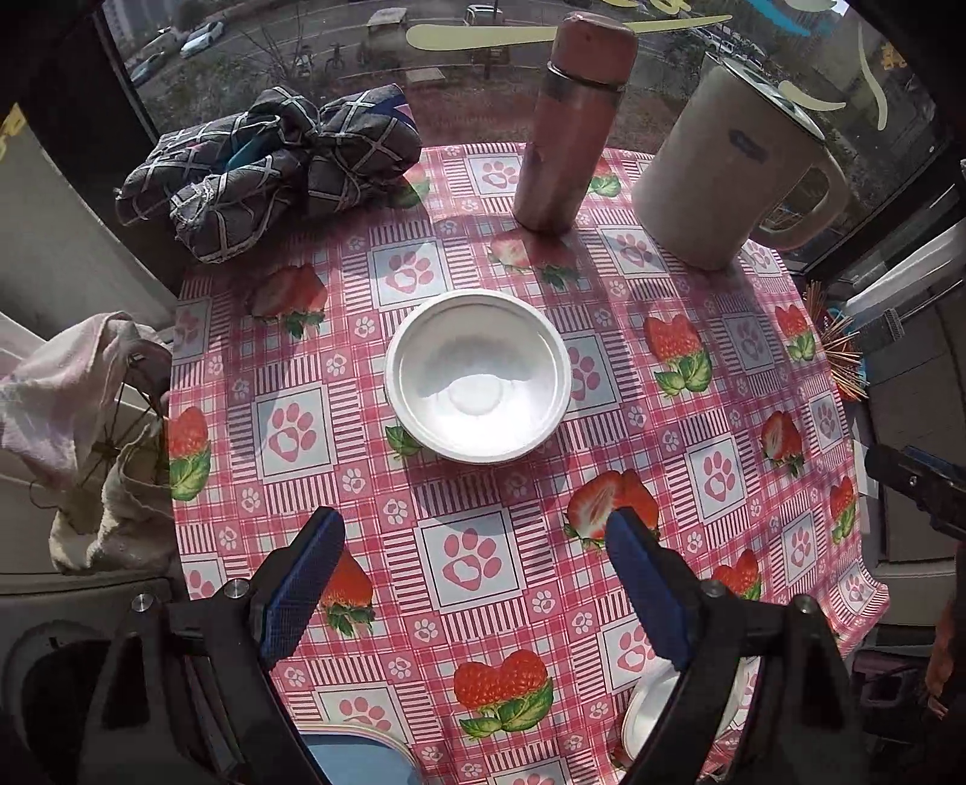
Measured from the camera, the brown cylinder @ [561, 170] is 0.277 m away.
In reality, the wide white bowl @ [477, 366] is 0.138 m wide.
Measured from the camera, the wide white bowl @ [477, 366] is 0.311 m away.
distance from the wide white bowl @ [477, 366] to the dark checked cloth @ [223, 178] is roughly 0.284 m
